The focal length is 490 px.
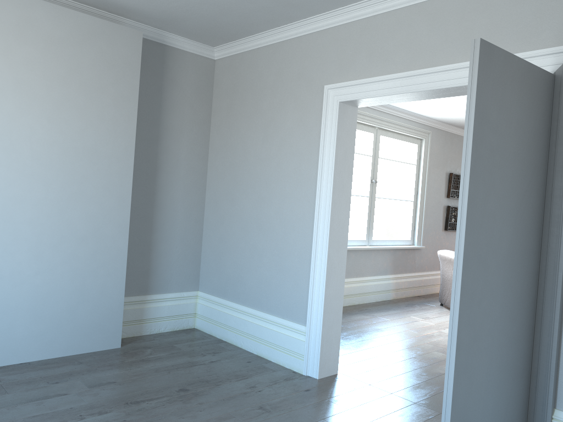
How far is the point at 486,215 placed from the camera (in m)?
2.20

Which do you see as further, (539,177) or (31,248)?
(31,248)

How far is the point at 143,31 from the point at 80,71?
32.8 inches

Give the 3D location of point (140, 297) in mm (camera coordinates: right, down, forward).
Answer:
(-1275, 812, 4408)

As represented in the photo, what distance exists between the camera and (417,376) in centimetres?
386

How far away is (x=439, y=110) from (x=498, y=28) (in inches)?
165

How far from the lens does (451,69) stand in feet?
9.63

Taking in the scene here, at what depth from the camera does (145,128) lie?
436cm

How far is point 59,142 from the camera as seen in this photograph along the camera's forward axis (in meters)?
3.60

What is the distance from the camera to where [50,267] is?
3612 mm

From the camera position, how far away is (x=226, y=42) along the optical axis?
4.52 metres

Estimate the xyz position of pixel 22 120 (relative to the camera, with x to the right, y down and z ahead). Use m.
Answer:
(-1.82, -0.62, 3.42)

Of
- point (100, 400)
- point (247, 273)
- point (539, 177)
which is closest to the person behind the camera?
point (539, 177)

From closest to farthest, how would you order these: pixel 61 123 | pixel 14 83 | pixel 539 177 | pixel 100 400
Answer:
pixel 539 177 < pixel 100 400 < pixel 14 83 < pixel 61 123

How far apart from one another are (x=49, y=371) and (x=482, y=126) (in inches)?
125

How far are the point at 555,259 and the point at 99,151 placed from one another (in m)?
3.19

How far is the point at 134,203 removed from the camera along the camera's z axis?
4.33 meters

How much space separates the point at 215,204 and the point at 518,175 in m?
2.95

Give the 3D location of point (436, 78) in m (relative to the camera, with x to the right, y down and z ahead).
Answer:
(0.96, -0.80, 3.02)

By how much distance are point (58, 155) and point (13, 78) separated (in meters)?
0.59

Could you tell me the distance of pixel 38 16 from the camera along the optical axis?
345cm

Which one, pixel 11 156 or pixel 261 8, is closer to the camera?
pixel 11 156

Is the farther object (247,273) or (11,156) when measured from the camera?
(247,273)
